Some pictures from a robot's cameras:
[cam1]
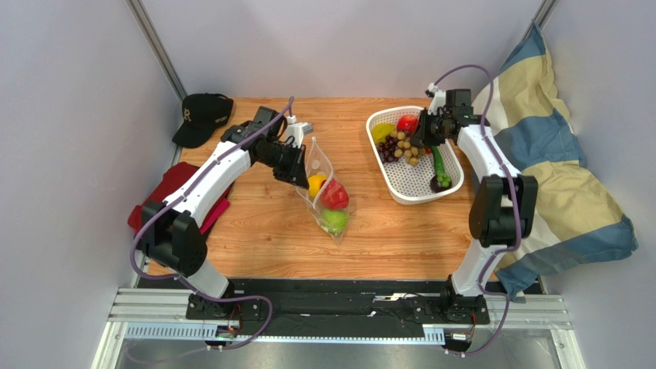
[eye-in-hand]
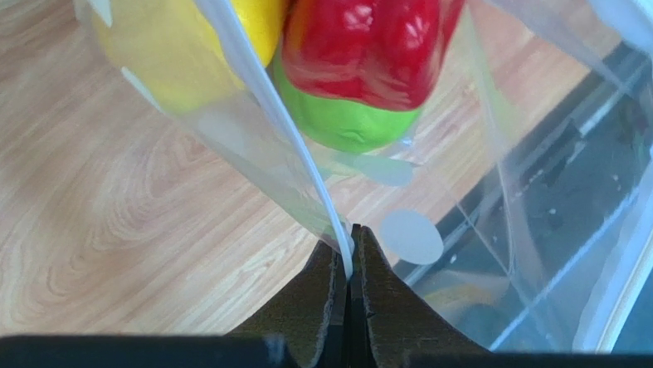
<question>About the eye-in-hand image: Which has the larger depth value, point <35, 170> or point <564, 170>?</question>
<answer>Probably point <564, 170>.</answer>
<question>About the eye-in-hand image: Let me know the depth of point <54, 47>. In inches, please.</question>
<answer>9.9 inches, roughly.</answer>
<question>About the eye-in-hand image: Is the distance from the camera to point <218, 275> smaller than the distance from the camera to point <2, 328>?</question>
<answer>No</answer>
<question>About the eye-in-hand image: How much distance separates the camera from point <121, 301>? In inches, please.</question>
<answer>Looks like 12.3 inches.</answer>
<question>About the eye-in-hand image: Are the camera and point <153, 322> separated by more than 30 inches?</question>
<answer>No</answer>
